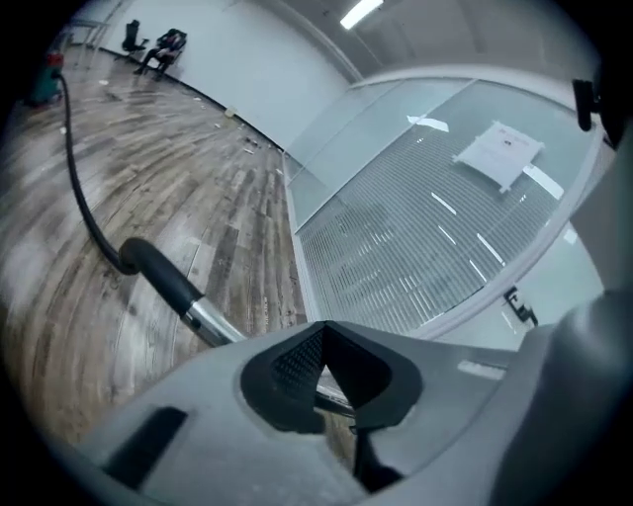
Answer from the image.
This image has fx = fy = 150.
the spot at pixel 409,191 z distance from camera = 75.7 centimetres
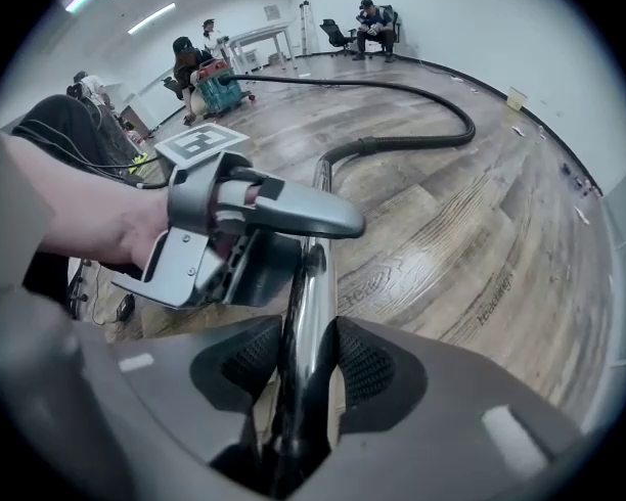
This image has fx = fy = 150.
the spot at pixel 275,239 z distance from camera = 14.8 centimetres
